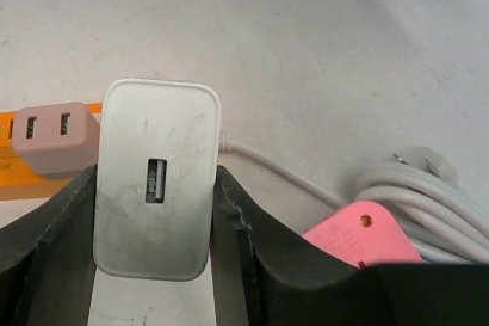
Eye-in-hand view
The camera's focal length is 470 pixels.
Where should a robot be, right or left of the white plug, to pull it away from the side edge of the picture it's nearest?
A) right B) left
-> A
If you kept only the pixel columns with index below width / 2, would the white plug still be visible?
A) yes B) no
-> A
